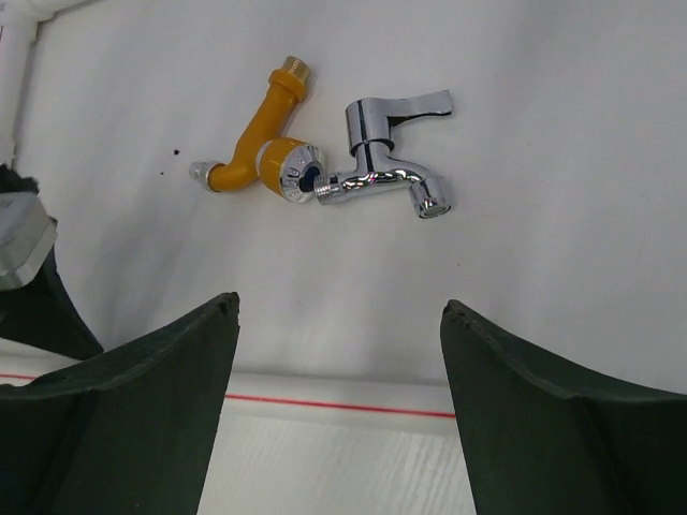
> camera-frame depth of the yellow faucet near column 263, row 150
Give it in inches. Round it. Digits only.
11
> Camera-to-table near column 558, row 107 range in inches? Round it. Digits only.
9
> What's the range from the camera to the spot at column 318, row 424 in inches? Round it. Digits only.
10
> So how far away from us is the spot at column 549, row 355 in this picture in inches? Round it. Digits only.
4
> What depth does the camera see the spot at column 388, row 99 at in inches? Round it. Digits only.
11
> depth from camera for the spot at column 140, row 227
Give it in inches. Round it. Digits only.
13
